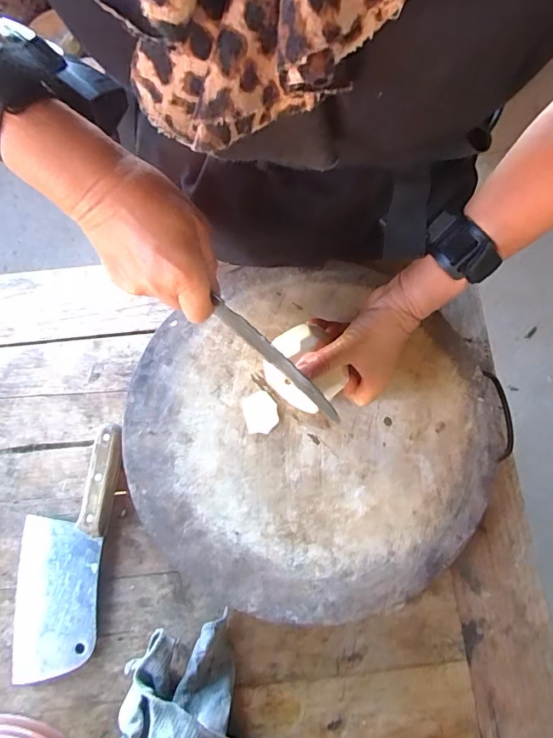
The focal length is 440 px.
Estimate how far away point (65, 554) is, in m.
0.395
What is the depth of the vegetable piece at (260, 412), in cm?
41.5
